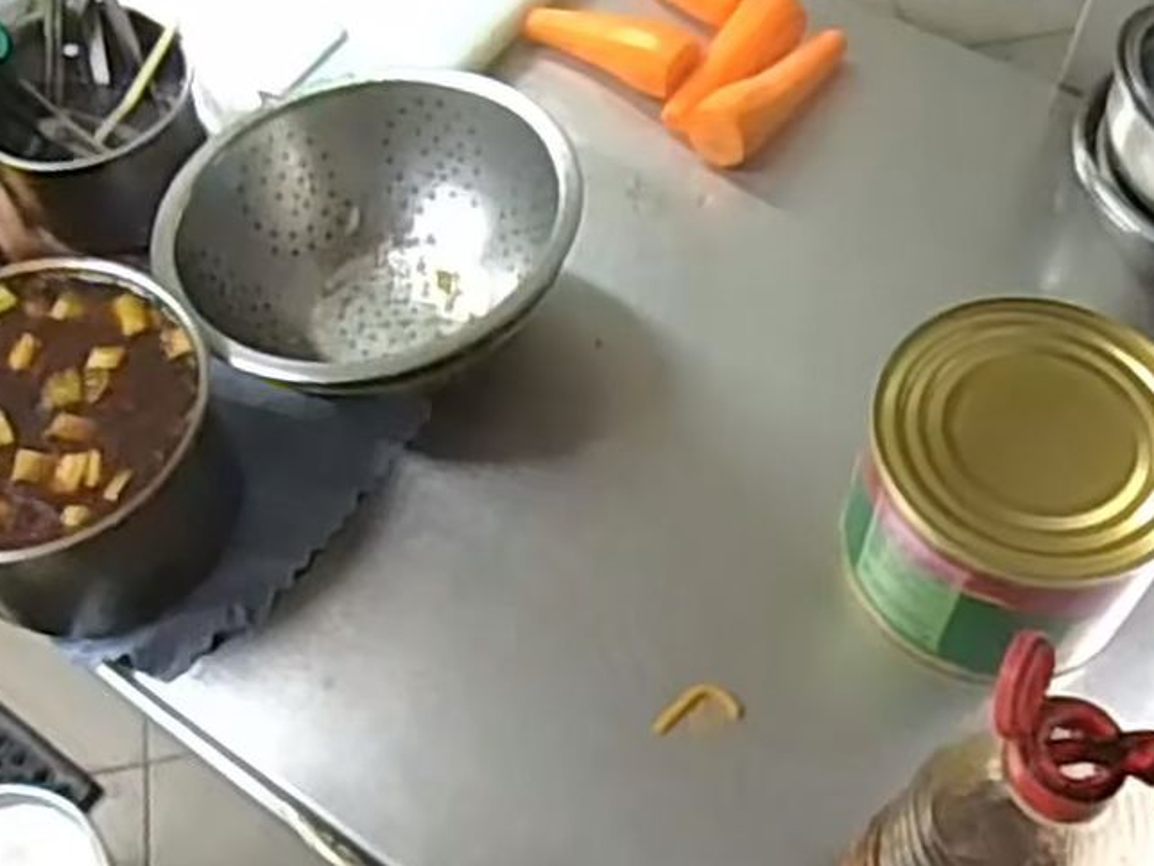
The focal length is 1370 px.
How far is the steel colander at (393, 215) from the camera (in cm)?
79.8
